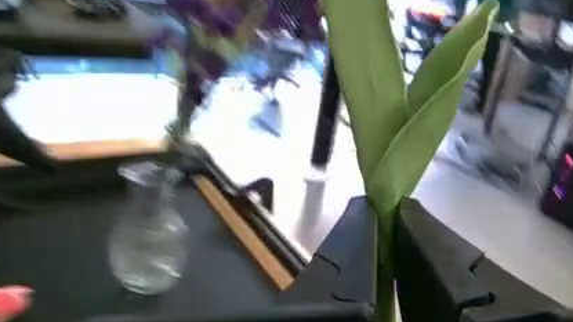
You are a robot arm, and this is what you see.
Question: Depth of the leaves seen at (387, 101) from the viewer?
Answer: roughly 10.6 cm

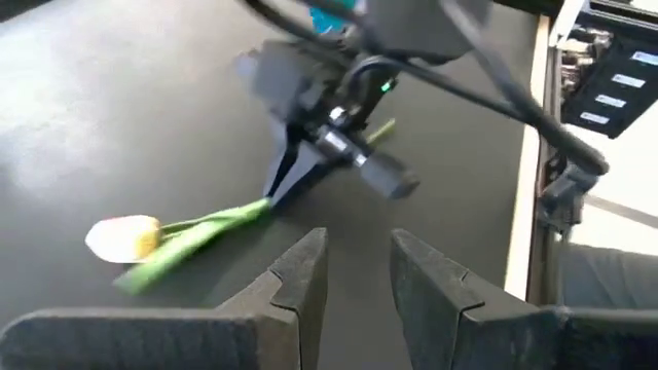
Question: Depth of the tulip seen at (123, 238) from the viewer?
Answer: roughly 24.1 cm

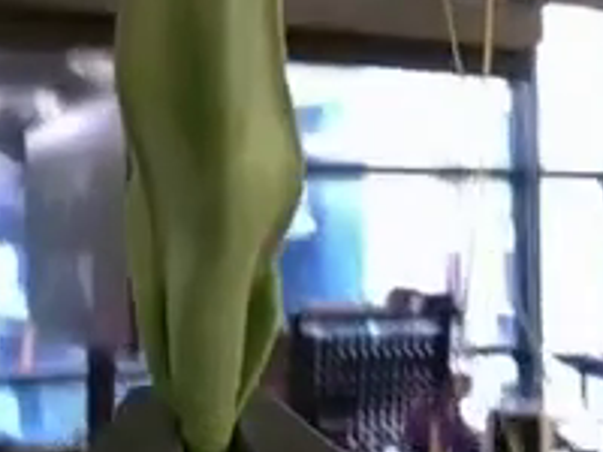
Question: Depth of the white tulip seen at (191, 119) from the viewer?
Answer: roughly 9.2 cm

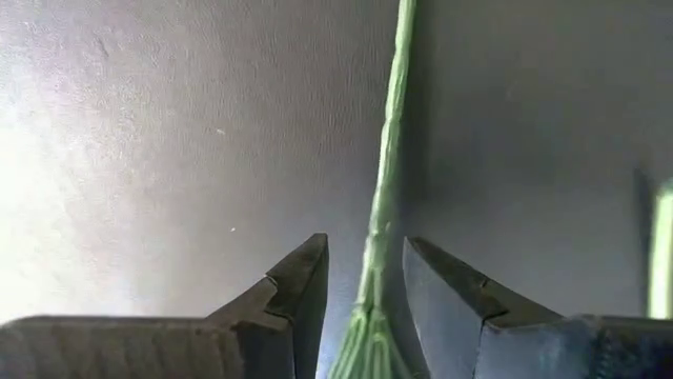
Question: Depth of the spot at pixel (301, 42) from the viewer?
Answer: roughly 10.1 cm

